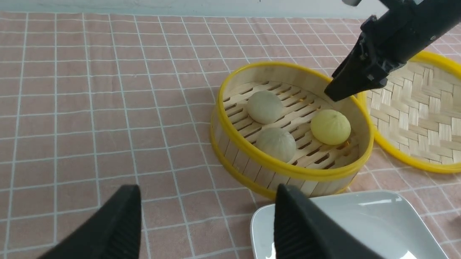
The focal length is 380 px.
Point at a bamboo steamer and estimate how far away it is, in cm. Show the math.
Pixel: (265, 173)
Opposite edges: (215, 107), (366, 161)
Apparent size = √((366 - 215)² + (161 - 107)²) = 160 px
True size ≈ 20.7 cm
Distance = focal length × true size / apparent size = 380 × 20.7 / 160 = 49.2 cm
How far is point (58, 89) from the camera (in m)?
0.574
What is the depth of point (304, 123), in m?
0.582
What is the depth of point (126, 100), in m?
0.584
